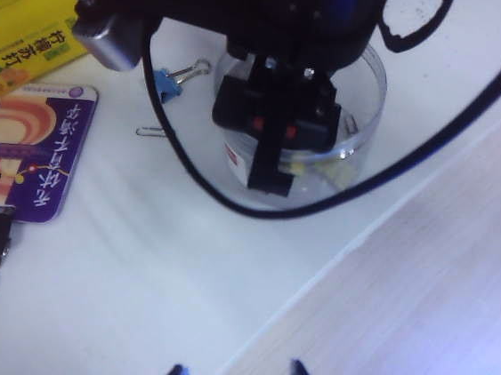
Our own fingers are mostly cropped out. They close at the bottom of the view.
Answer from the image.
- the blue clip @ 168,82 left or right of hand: left
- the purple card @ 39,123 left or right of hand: left
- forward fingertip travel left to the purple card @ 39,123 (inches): 9
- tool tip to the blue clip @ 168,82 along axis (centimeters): 25
